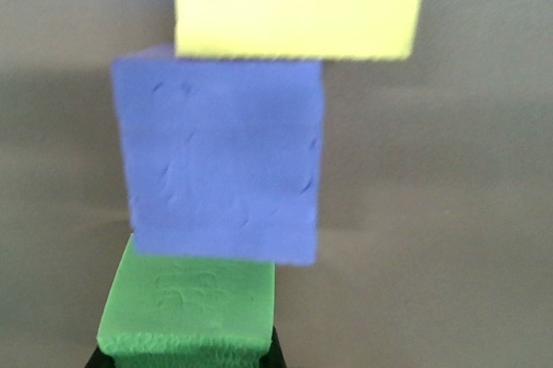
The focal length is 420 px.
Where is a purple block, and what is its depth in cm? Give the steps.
Position in the image: (220, 135)
Edge pixels: (122, 148), (319, 159)
Size in the image = √((319 − 122)² + (159 − 148)²) = 197 px
Actual size ≈ 5.6 cm
Depth = focal length × actual size / size in the image = 420 × 5.6 / 197 = 11.9 cm
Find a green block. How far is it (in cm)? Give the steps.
Position in the image: (187, 328)
Edge pixels: (98, 341), (257, 361)
Size in the image = √((257 − 98)² + (361 − 341)²) = 160 px
Actual size ≈ 4.8 cm
Depth = focal length × actual size / size in the image = 420 × 4.8 / 160 = 12.6 cm
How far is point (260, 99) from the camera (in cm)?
11.2
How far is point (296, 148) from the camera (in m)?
0.116
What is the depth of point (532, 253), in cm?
17.5
